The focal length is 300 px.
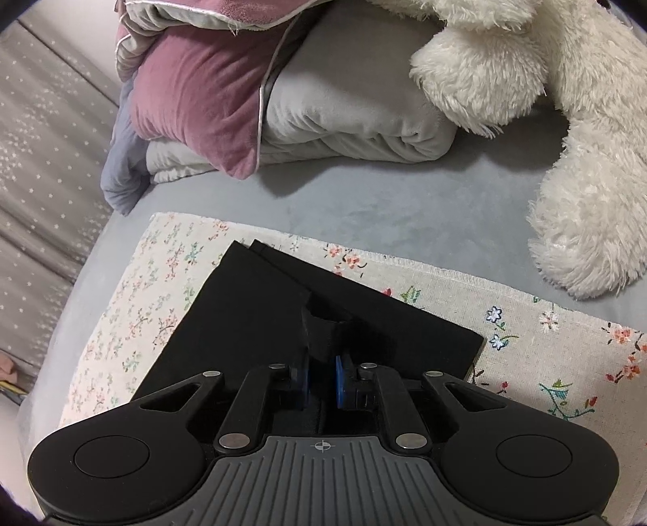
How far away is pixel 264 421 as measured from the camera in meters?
0.07

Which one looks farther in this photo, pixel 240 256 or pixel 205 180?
pixel 205 180

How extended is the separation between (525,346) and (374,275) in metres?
0.10

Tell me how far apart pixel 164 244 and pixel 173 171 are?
0.23 m

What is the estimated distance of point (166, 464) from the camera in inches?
1.76

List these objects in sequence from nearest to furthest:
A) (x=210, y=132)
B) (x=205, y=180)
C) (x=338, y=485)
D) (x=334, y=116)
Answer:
1. (x=338, y=485)
2. (x=334, y=116)
3. (x=210, y=132)
4. (x=205, y=180)

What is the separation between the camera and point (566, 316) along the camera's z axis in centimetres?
11.7

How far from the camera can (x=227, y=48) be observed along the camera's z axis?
0.653ft

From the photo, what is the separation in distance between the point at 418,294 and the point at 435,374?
0.09 m

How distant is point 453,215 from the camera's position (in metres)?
0.18

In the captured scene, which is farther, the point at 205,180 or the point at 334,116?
the point at 205,180

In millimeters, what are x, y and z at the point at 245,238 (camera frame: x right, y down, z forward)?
(-80, -43, 293)

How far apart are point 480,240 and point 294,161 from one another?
0.760 feet

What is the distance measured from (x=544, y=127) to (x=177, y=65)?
1.103 ft

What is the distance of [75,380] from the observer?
434 millimetres

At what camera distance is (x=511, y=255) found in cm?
14.8

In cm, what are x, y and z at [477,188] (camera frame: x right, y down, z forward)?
(10.4, -6.4, 18.0)

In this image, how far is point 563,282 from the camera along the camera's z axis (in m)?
0.11

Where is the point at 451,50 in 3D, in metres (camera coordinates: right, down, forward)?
(0.069, -0.126, 0.117)

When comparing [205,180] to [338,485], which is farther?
[205,180]

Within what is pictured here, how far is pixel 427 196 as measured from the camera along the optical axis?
19.9 cm

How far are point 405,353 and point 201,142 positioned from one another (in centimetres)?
25.3

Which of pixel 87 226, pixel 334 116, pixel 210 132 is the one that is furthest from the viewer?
pixel 87 226
